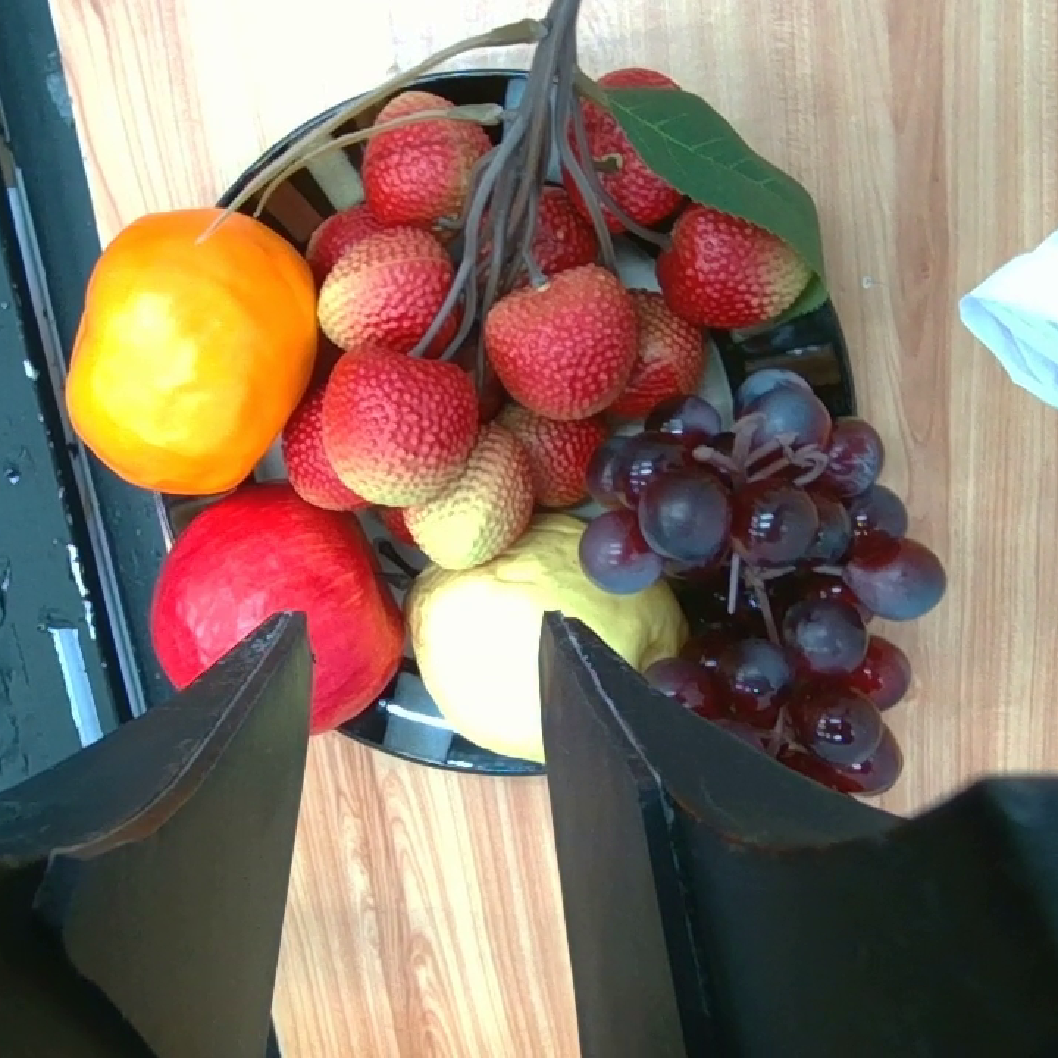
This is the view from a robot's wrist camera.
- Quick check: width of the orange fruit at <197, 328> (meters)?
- roughly 0.063 meters
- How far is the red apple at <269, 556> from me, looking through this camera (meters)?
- The red apple at <269, 556> sits about 0.264 meters away.
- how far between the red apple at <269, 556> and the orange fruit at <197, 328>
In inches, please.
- 2.6 inches or so.
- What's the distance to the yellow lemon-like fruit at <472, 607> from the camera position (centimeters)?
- Approximately 26.0 centimeters.
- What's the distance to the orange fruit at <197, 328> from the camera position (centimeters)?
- The depth is 24.0 centimeters.
